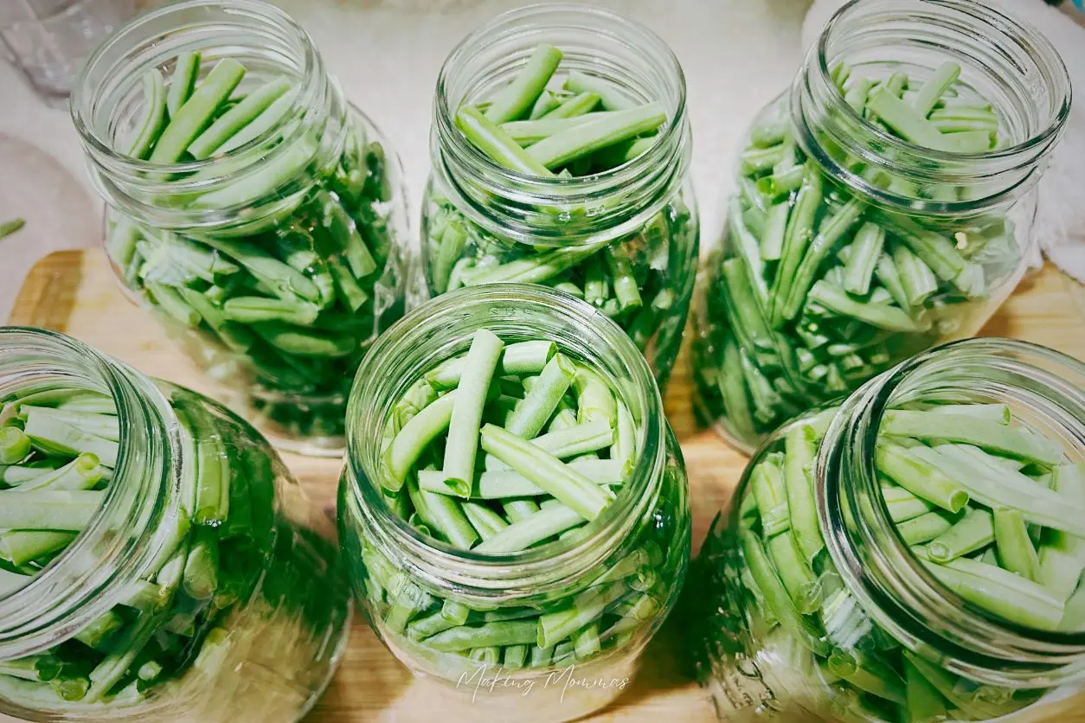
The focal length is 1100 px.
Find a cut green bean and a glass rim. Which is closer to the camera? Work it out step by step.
Cut green bean: at (197, 111), depth ≈ 35.0 cm
Glass rim: at (379, 413), depth ≈ 30.7 cm
Compare the depths: 30.7 < 35.0
Closer: glass rim
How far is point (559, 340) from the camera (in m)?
0.318
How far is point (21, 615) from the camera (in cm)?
27.0
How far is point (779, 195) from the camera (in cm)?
35.5
